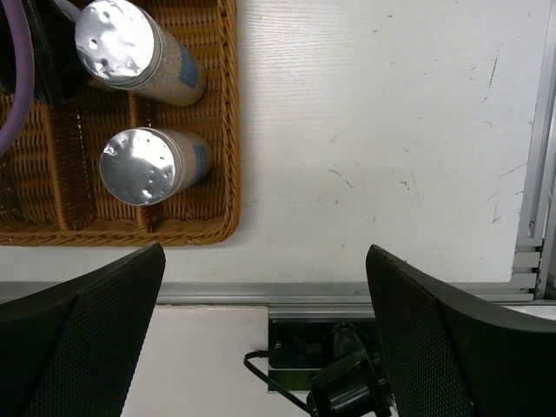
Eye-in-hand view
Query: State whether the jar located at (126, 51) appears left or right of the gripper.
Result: left
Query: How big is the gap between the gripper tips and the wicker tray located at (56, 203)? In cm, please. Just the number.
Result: 30.8
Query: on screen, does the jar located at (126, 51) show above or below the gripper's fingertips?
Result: above
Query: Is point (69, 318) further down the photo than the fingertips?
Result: yes
